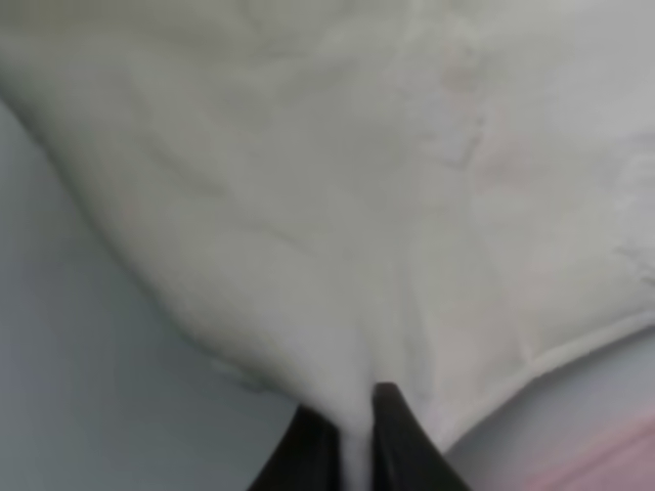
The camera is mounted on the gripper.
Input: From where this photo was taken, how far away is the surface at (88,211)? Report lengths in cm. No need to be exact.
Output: 18cm
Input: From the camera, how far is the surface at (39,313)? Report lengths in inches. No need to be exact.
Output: 7in
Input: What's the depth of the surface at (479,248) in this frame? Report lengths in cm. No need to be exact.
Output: 19cm
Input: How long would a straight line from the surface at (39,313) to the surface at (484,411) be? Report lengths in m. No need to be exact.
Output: 0.14m
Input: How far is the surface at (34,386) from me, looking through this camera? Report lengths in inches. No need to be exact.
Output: 7in
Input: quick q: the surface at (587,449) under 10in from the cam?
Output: Yes
